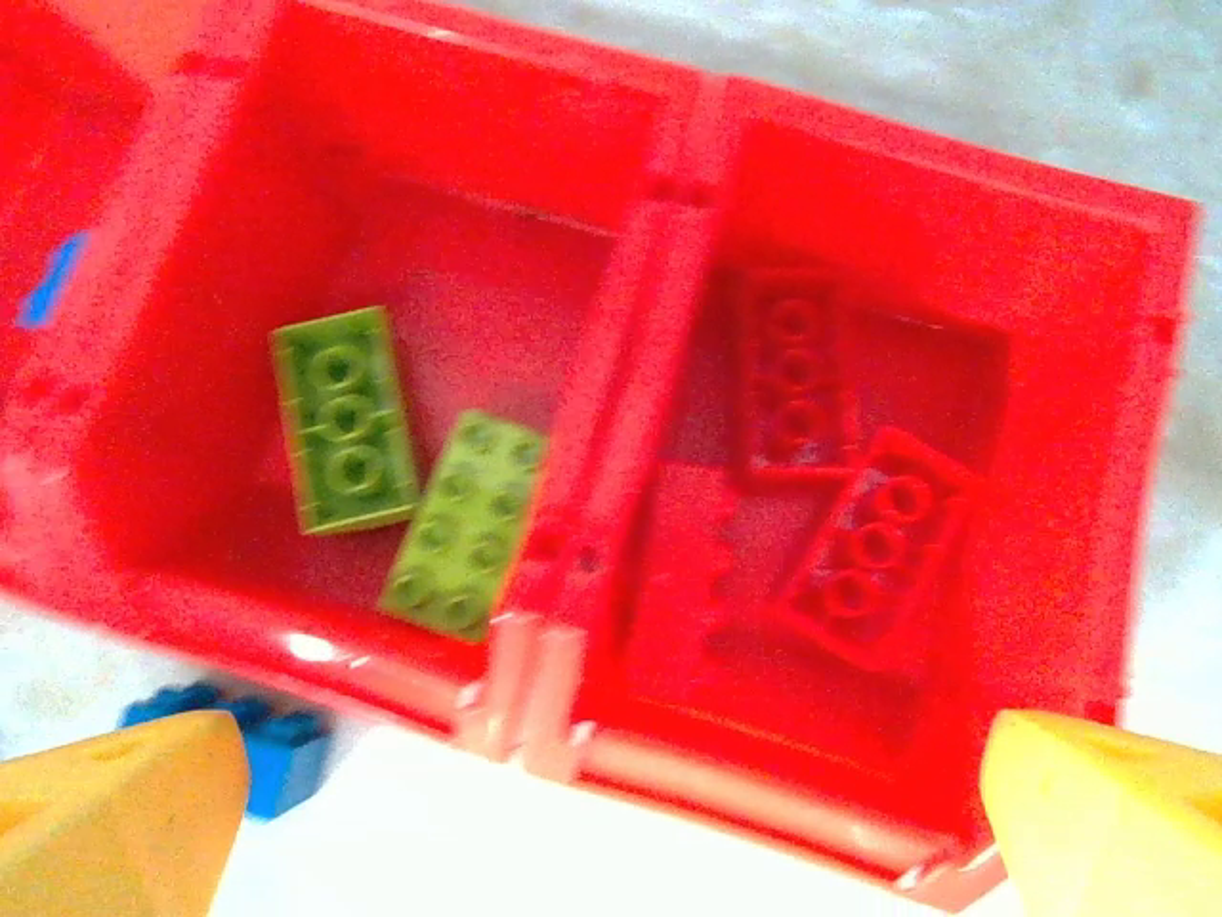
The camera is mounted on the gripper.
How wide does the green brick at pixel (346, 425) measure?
0.034 metres
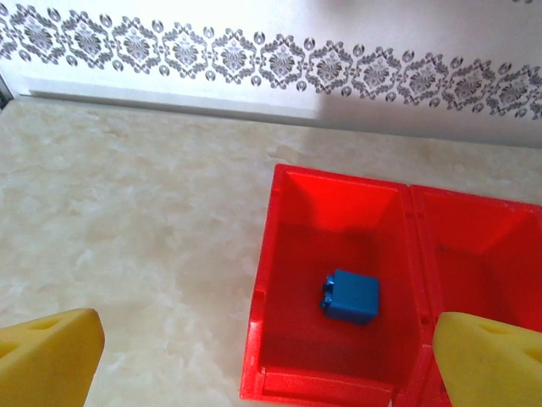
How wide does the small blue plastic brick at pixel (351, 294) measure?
0.044 metres
